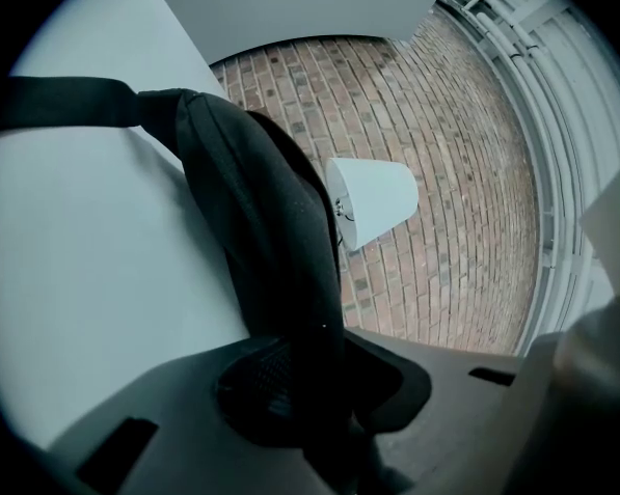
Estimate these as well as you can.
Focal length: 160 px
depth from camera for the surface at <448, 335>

Around 54.4 centimeters

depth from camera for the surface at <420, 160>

Around 44.3 centimeters

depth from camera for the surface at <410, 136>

Around 43.1 centimeters

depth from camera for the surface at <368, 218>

Around 27.5 centimeters

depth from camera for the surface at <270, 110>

Around 42.5 centimeters

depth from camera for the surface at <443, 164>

Around 44.2 centimeters

